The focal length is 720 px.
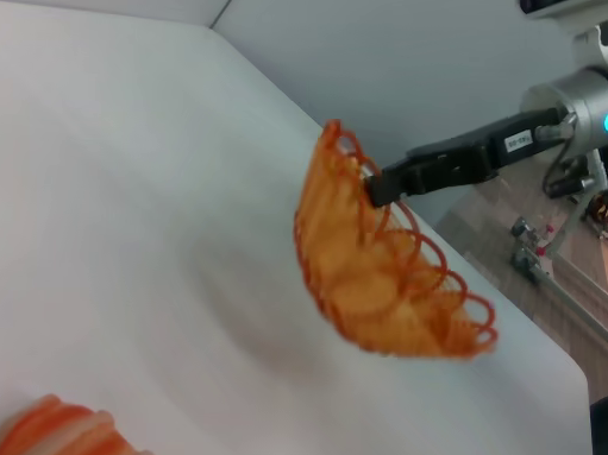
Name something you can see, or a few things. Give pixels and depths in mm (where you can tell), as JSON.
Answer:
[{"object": "basket", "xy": [384, 279]}, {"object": "stand", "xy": [534, 264], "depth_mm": 3025}]

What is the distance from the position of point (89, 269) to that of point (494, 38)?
1.864 ft

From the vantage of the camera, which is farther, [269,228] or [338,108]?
[338,108]

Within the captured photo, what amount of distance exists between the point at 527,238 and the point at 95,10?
295.7cm

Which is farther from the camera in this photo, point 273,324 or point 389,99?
point 389,99

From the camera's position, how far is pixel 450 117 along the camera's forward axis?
82.8cm

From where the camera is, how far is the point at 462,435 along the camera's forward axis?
1.573 feet

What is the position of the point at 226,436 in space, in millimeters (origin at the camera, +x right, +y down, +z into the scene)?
(-36, 96, 334)

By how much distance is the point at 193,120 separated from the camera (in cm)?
58.8

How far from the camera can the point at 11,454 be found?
21.9 cm

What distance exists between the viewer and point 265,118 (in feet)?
2.329

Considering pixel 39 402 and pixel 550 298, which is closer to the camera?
pixel 39 402

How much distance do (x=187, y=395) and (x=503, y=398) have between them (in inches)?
12.47

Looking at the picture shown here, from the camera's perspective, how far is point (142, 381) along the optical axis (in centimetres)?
32.5

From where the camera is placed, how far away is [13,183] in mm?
374

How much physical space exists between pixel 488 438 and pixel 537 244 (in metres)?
2.968

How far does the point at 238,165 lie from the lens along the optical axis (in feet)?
1.891

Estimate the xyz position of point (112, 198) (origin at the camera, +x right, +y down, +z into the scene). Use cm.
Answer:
(-11.1, -1.7, 42.3)
